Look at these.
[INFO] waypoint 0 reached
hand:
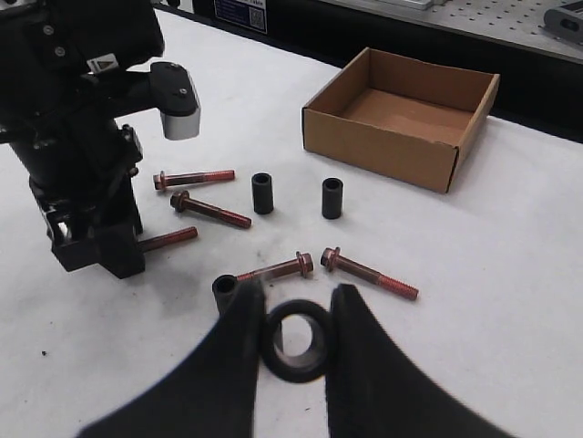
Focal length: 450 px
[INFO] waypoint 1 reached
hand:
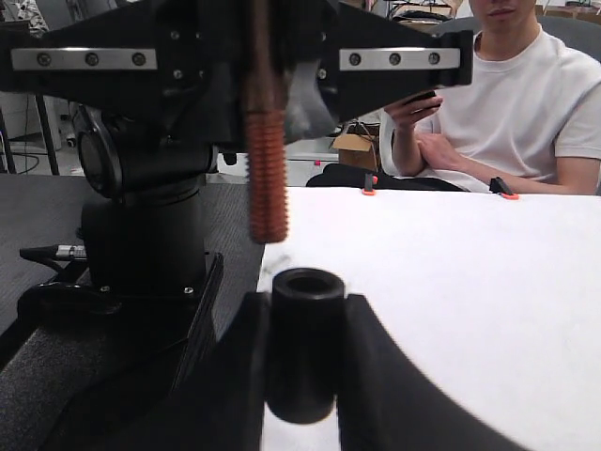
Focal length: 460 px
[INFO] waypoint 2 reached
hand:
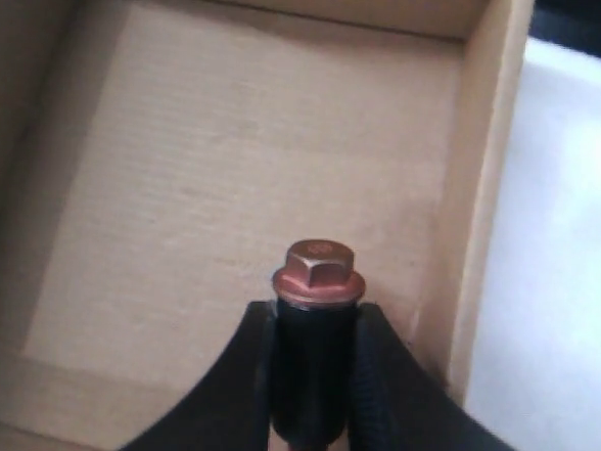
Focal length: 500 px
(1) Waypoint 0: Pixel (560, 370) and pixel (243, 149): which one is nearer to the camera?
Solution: Looks like pixel (560, 370).
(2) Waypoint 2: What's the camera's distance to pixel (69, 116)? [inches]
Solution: It's 6.4 inches away.
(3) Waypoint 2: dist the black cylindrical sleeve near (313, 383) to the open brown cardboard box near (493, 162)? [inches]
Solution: About 2.2 inches, straight-line.
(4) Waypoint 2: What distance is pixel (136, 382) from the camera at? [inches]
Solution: Looks like 5.7 inches.
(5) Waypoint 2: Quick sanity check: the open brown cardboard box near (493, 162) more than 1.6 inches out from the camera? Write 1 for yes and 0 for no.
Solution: 1
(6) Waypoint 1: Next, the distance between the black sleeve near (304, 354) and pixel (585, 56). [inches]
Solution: That's roughly 42.6 inches.
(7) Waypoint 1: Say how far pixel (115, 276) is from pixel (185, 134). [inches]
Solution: About 11.0 inches.
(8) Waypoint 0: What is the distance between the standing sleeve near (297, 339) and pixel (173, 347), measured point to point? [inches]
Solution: It's about 3.2 inches.
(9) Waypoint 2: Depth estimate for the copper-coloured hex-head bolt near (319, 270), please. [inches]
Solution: Around 3.8 inches.
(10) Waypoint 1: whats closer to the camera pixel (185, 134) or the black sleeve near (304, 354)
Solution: The black sleeve near (304, 354) is in front.
